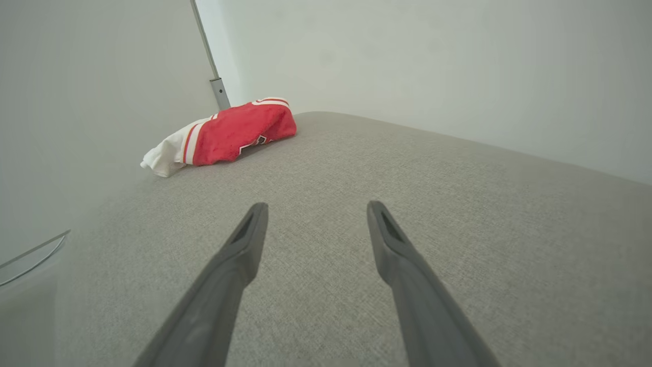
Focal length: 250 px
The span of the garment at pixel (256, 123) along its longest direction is 9in.
